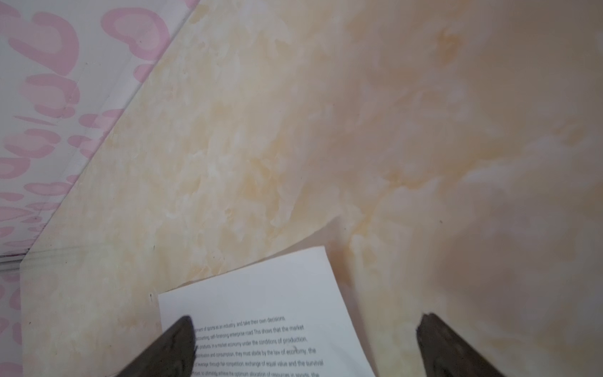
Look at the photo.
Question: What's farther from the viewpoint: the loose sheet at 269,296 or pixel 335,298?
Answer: the loose sheet at 269,296

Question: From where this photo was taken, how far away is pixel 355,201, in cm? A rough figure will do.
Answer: ~13 cm

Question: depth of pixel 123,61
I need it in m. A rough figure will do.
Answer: ~0.29 m

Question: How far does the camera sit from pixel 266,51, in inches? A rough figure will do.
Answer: ~7 in

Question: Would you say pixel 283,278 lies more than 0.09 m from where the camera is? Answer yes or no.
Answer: yes

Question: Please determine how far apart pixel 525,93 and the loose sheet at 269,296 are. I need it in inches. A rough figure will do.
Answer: ~7 in

